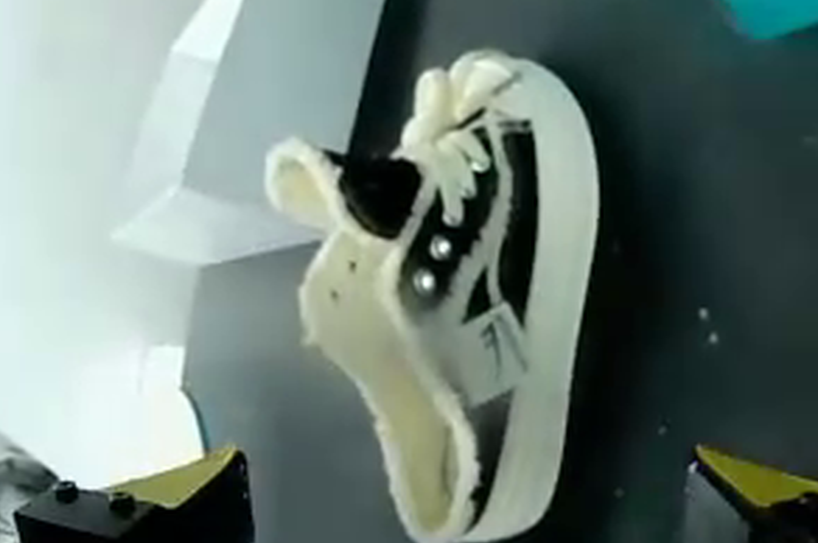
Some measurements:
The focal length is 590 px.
which of the shoe at pixel (446, 278) and the white box at pixel (264, 65) does the camera see from farther away
The white box
will need to grip the shoe at pixel (446, 278), how wide is it
142 millimeters
Could you tell me how long the shoe at pixel (446, 278) is in the real world?
215 millimeters
